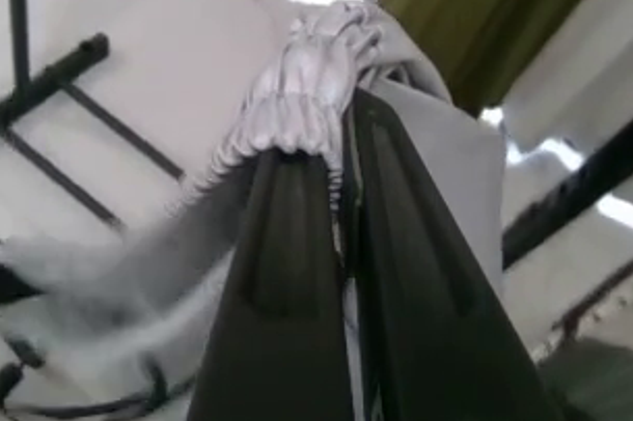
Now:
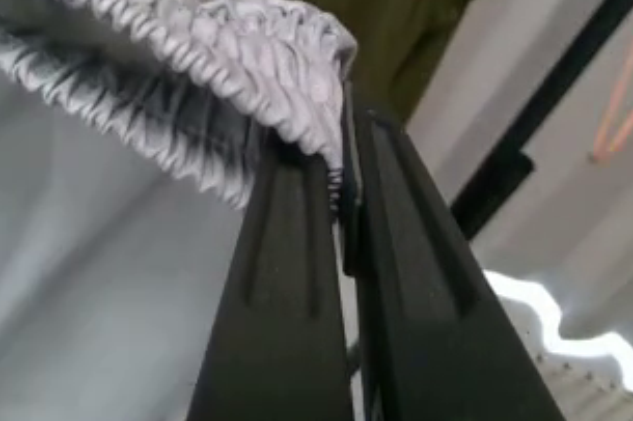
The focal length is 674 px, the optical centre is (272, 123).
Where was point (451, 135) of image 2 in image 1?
[606, 53]
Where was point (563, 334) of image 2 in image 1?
out of view
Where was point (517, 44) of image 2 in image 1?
out of view
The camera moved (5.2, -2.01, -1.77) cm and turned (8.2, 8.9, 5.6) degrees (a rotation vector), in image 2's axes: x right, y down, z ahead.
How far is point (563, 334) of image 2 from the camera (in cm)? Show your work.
Match in image 1: out of view, so can't triangulate
Depth by eye ≈ 141.1 cm
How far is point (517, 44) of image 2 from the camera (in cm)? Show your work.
Match in image 1: out of view, so can't triangulate
Depth by eye ≈ 115.3 cm
